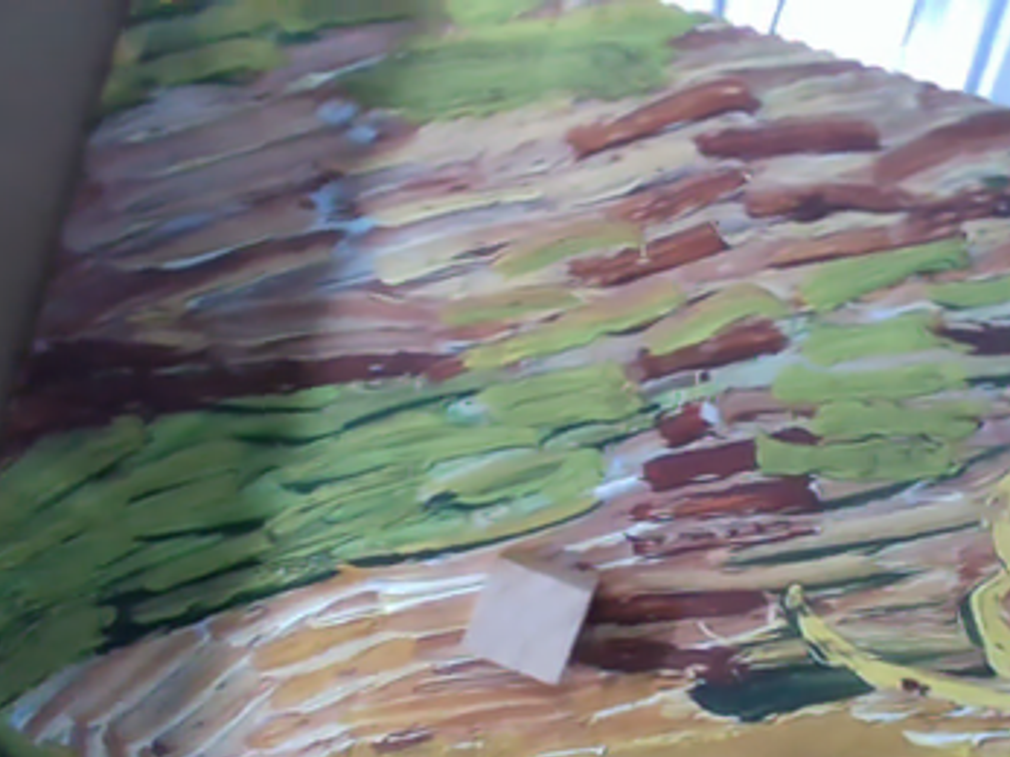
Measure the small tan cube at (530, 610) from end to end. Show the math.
True size ≈ 3.3 cm
Opposite edges: (509, 669), (548, 562)
Size in pixels = √((548 - 509)² + (669 - 562)²) = 114 px
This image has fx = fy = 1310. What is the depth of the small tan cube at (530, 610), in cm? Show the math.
Distance = focal length · true size / size in pixels = 1310 · 3.3 / 114 = 37.9 cm
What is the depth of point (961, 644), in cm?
40.3
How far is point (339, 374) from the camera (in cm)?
41.0
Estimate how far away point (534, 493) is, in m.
0.409
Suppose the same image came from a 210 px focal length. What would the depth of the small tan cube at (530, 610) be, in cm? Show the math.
Distance = focal length · true size / size in pixels = 210 · 3.3 / 114 = 6.1 cm
